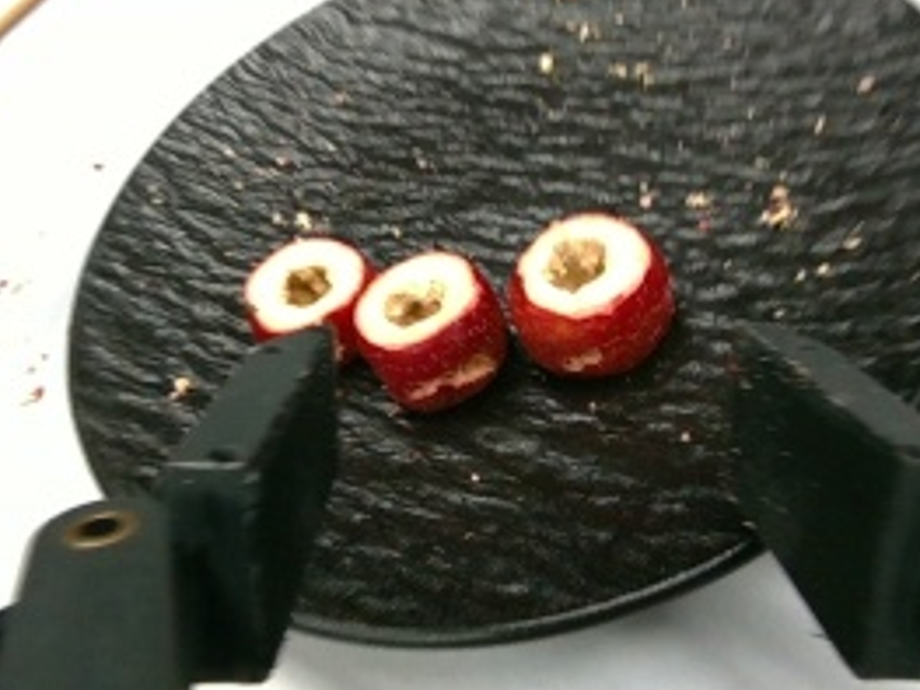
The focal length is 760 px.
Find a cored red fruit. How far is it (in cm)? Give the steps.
Pixel: (592, 306)
Edge pixels: (577, 215), (603, 374)
Apparent size = sqrt((603 - 577)**2 + (374 - 215)**2) = 161 px
Actual size ~ 3.1 cm
Distance = focal length * actual size / apparent size = 760 * 3.1 / 161 = 14.6 cm
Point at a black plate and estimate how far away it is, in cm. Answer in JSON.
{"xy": [470, 106], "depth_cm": 21.1}
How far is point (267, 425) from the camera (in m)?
0.07
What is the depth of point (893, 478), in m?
0.07
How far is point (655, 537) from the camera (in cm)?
11.7
